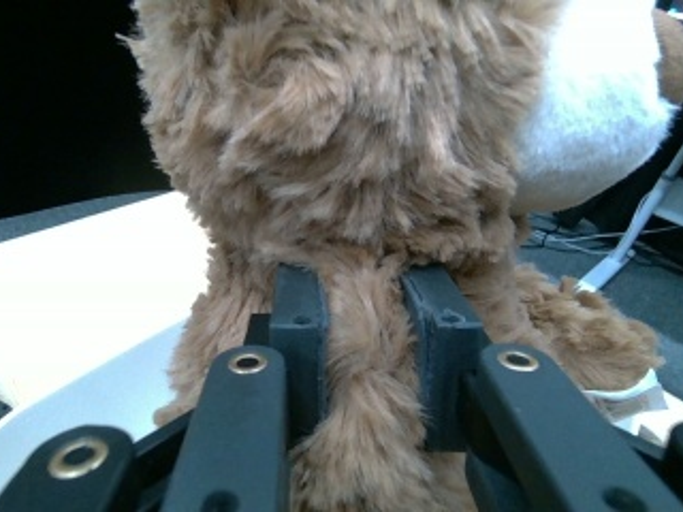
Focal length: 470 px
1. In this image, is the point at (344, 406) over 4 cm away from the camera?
Yep.
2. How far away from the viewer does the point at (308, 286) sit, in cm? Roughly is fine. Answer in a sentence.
Seen from the camera, the point at (308, 286) lies at a depth of 8 cm.
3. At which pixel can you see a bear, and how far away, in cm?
(348, 161), 8 cm
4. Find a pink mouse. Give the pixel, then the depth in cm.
No pink mouse in view, so I can't say.
